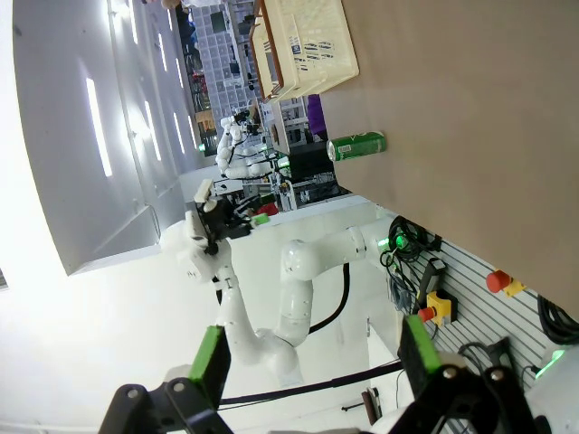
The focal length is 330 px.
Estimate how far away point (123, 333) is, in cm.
203.7
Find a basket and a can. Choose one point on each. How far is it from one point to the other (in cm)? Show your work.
Basket: at (303, 41), depth ≈ 69.9 cm
Can: at (355, 146), depth ≈ 70.9 cm
Difference across the image ≈ 28.7 cm
Depth difference = 70.9 − 69.9 = 1.0 cm
Straight-line distance = √(difference across the image² + depth difference²) = √(28.7² + 1.0²) = 28.7 cm
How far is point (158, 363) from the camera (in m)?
2.14
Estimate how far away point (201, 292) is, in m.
2.04
